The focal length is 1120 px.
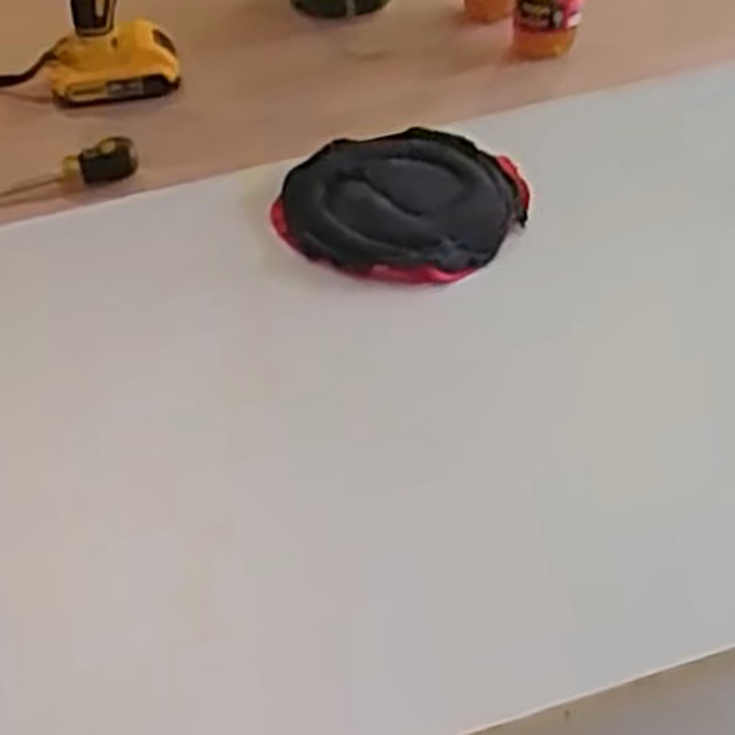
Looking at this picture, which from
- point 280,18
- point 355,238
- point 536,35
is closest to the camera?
point 355,238

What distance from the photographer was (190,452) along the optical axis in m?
0.815

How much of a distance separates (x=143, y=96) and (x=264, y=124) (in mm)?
113

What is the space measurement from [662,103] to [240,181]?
0.356m

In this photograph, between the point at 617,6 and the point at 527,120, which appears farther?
the point at 617,6

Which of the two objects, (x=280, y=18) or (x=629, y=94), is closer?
(x=629, y=94)

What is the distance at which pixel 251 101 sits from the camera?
38.19 inches

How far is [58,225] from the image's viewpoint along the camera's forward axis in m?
0.811

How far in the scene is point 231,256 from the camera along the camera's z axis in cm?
78.7

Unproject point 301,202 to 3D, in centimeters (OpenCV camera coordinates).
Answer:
(-4.8, -11.6, 79.0)

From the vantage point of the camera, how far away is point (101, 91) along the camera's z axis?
0.964 m

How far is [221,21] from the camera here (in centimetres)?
112.0

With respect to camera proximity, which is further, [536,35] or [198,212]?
[536,35]

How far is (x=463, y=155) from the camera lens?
0.828m

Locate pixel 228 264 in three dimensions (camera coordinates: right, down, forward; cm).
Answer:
(-9.9, -7.2, 78.4)

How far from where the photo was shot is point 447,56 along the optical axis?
3.349 ft

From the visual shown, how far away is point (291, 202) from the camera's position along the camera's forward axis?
79.3 centimetres

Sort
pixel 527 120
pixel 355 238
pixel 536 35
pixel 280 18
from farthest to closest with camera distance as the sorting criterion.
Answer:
1. pixel 280 18
2. pixel 536 35
3. pixel 527 120
4. pixel 355 238

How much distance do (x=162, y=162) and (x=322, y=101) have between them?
0.157 metres

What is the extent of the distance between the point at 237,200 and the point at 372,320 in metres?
0.140

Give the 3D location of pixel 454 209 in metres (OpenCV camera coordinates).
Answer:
(0.057, -0.107, 0.775)

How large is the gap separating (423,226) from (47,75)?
0.413 meters

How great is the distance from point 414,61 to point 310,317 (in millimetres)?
335
